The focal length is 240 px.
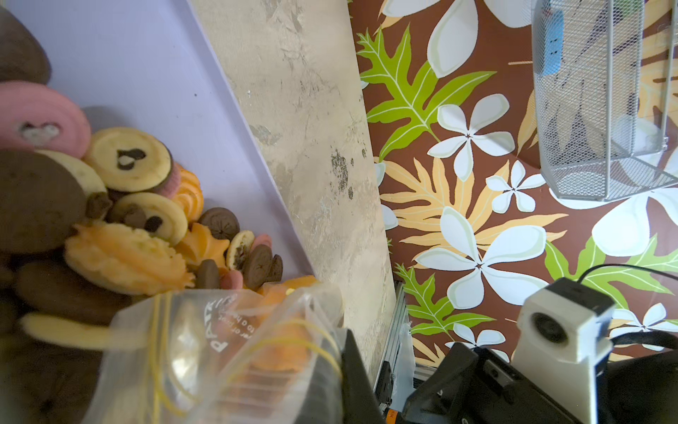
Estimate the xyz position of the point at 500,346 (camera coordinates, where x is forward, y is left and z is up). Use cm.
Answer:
(59.3, -40.8, -31.9)

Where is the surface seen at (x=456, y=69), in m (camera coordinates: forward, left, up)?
(0.421, -0.212, 0.233)

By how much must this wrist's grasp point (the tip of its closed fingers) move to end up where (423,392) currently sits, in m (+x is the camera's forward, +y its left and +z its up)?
(0.080, -0.064, -0.075)

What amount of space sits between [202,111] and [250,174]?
0.171 ft

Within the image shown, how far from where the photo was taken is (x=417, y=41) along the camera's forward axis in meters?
0.429

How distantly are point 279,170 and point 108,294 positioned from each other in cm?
16.1

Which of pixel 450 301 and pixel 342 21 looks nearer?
pixel 342 21

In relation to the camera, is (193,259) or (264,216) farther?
(264,216)

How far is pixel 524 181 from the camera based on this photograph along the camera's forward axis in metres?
0.440

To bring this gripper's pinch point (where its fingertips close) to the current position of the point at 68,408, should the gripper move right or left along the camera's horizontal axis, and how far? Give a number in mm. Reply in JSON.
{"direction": "left", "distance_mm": 75}

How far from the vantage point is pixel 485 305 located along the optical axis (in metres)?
0.569

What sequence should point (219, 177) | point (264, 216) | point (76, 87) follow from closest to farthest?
point (76, 87), point (219, 177), point (264, 216)

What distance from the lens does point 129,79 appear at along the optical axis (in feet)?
0.403

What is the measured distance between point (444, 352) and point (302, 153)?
0.696 m

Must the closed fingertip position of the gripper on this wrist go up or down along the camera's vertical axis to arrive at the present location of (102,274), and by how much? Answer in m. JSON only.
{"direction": "up", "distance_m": 0.030}

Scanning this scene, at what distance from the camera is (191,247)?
12.8 centimetres

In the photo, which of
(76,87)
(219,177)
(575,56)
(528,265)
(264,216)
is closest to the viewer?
(76,87)

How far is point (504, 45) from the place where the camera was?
1.255 feet

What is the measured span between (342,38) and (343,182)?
0.688 feet

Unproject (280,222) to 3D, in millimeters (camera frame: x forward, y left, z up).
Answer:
(218, 52, -11)

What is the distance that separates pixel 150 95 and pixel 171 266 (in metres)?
0.094

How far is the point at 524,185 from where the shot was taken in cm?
44.3

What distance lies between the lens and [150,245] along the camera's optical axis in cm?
9.7

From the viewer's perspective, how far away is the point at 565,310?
5.76 inches

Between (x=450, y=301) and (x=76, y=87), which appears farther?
(x=450, y=301)

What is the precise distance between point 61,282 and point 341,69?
1.231ft

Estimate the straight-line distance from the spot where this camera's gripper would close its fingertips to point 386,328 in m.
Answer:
0.479
